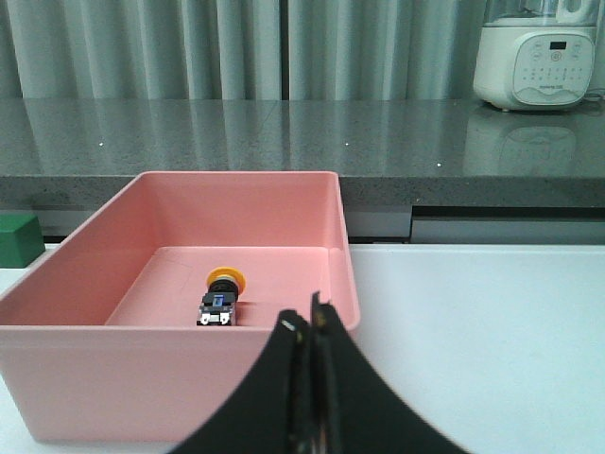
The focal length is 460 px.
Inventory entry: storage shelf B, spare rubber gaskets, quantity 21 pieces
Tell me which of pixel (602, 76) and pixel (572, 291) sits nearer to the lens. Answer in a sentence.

Of pixel (602, 76) and pixel (572, 291), the one in front from the camera's view is pixel (572, 291).

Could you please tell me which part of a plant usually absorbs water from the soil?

The roots

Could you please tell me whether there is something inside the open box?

Yes, there is.

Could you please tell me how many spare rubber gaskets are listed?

21 pieces

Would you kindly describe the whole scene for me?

A pink open box sits on a white surface, with a small black, yellow and blue object inside it. Dark gripper fingers reach in from the bottom edge, and a green item is partly visible at the left. Behind them is a dark, glossy counter with a white appliance on it and a pale, pleated backdrop.

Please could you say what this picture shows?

It shows a robot or hand-held gripper in front of a pink box holding a small object, with a dark counter and a white appliance in the background.

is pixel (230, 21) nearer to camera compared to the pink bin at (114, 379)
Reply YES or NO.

NO

